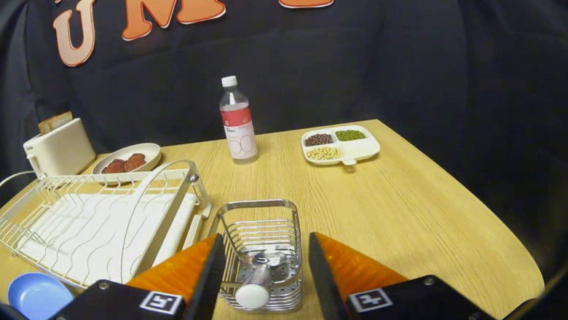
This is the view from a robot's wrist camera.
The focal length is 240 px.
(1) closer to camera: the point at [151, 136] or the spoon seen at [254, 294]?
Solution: The spoon seen at [254, 294] is in front.
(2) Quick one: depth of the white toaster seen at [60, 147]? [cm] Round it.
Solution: Maybe 41 cm.
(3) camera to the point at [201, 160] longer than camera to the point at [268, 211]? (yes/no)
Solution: Yes
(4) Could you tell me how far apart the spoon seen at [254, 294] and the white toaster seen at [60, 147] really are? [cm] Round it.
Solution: Around 66 cm, point to point.
